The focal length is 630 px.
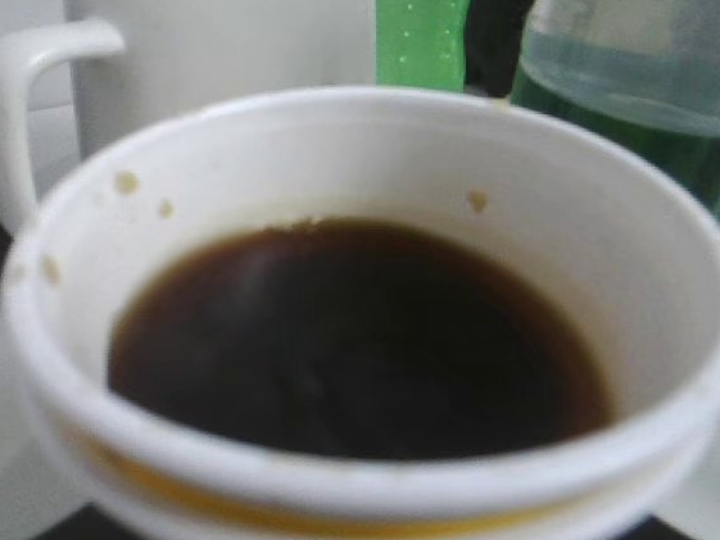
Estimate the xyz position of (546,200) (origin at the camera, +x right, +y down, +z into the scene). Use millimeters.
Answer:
(28, -10, 94)

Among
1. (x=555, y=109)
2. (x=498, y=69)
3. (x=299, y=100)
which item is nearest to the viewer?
(x=299, y=100)

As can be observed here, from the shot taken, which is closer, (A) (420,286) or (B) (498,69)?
(A) (420,286)

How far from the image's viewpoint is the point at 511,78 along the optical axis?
0.325 meters

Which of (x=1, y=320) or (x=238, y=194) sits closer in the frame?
(x=238, y=194)

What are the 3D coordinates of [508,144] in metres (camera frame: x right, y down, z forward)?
(0.022, -0.019, 0.094)

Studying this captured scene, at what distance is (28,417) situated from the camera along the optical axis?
143 mm

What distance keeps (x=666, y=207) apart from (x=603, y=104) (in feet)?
0.133

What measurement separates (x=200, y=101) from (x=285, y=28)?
0.026 m

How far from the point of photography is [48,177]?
0.240 meters

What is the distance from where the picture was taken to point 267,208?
10.0cm

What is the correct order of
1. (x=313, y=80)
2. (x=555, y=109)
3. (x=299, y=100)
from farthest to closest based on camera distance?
1. (x=313, y=80)
2. (x=555, y=109)
3. (x=299, y=100)

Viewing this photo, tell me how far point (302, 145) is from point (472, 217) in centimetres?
3.0

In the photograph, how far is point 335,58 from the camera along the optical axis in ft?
0.517

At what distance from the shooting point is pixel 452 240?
0.344 feet

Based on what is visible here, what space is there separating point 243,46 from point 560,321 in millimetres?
94

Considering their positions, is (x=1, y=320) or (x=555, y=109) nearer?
(x=555, y=109)

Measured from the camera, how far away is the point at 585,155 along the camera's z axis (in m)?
0.089

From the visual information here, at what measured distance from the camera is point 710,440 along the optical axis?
154 millimetres

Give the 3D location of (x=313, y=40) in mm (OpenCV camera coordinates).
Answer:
(-11, -55, 150)

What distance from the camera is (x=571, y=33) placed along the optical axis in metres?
0.117

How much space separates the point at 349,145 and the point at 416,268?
0.076 feet
